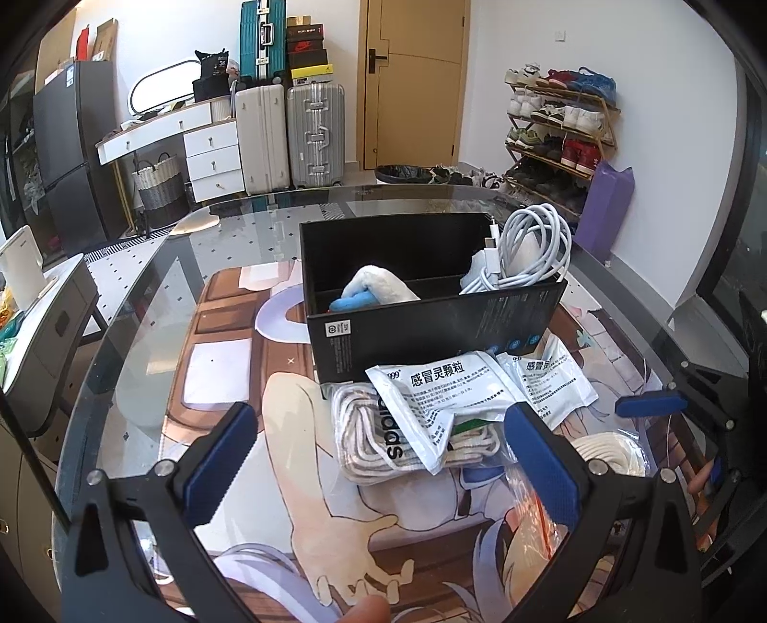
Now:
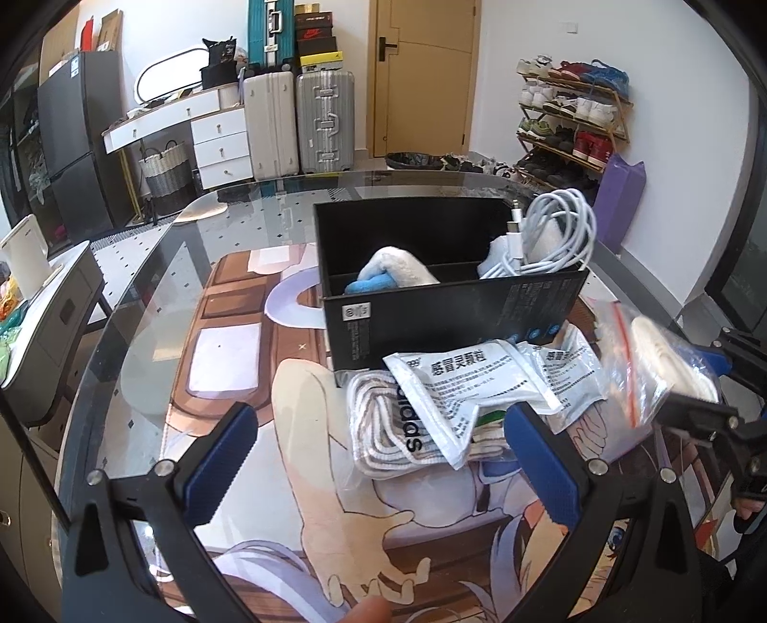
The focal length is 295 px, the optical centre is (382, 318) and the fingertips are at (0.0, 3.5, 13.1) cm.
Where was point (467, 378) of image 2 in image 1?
[446, 389]
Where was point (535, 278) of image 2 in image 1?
[512, 291]
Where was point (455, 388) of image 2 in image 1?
[433, 398]
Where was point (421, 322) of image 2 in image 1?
[400, 336]
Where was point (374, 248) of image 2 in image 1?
[357, 265]
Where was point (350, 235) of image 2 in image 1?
[334, 253]
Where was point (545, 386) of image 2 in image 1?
[522, 395]
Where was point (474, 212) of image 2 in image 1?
[456, 227]
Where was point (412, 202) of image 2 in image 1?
[395, 220]
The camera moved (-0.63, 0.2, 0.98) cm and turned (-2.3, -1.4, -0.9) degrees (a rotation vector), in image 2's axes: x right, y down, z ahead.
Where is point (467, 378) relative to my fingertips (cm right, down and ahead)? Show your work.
In image 1: (446, 389)
Lens distortion: too large to triangulate
Estimated depth ≈ 15.7 cm
Right of the camera ≈ 4.8 cm
Down from the camera ≈ 3.3 cm
From the fingertips = (right, down, depth) - fingertips = (4.8, 3.3, 15.7) - (0.0, 3.5, 13.1) = (4.8, -0.2, 2.6) cm
Between the fingers? no
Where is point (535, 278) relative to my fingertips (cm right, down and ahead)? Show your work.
In image 1: (512, 291)
Lens distortion: too large to triangulate
Estimated depth ≈ 15.5 cm
Right of the camera ≈ 9.0 cm
Down from the camera ≈ -2.4 cm
From the fingertips = (right, down, depth) - fingertips = (9.0, -2.4, 15.5) - (0.0, 3.5, 13.1) = (9.0, -5.9, 2.4) cm
Between the fingers? no
